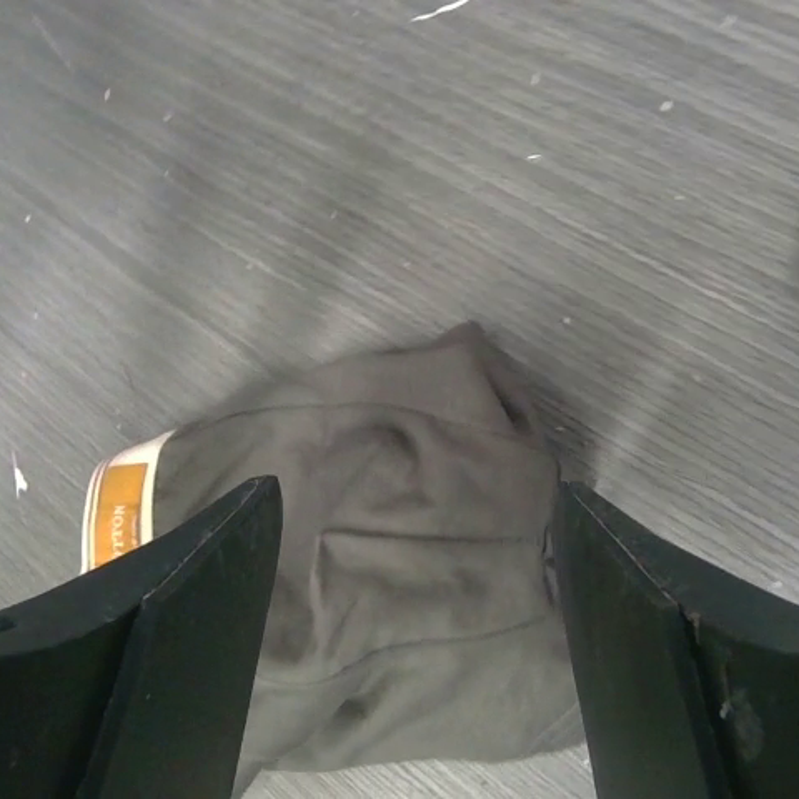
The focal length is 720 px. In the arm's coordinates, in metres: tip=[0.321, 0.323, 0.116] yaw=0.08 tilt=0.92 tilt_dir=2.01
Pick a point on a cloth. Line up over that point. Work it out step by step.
Cloth: pixel (411, 661)
Where the gripper would land: (528, 458)
Offset right in the picture ≈ -0.033 m
Offset up in the picture ≈ -0.065 m
Picture right, in the arm's axes = (cos(yaw), sin(yaw)) = (cos(0.08), sin(0.08)) = (0.997, 0.080)
Picture up, in the arm's axes = (-sin(yaw), cos(yaw)) = (-0.080, 0.997)
Move = offset right * picture right + offset up * picture up = -0.033 * (0.997, 0.080) + (-0.065) * (-0.080, 0.997) = (-0.028, -0.067) m
Goal = tip + move = (0.321, 0.323) + (-0.028, -0.067) = (0.293, 0.256) m
Distance to move = sqrt((-0.028)^2 + (-0.067)^2) = 0.073 m
Lined up before the move (within 0.02 m)? 0.073 >= 0.02, so no
